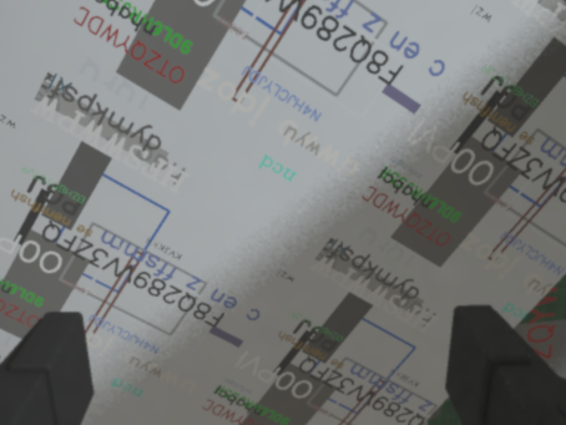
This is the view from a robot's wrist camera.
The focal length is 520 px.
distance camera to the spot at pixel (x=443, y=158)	6.2 in
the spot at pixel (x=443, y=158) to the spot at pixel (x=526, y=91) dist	1.2 in
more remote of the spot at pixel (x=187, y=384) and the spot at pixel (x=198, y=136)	The spot at pixel (x=187, y=384)
